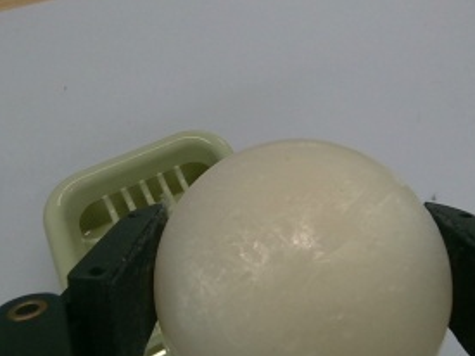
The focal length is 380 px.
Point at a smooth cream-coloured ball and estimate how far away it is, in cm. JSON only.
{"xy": [303, 286], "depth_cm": 6.8}
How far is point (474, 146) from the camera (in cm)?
21.3
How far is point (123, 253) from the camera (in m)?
0.07
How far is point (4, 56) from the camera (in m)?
0.24
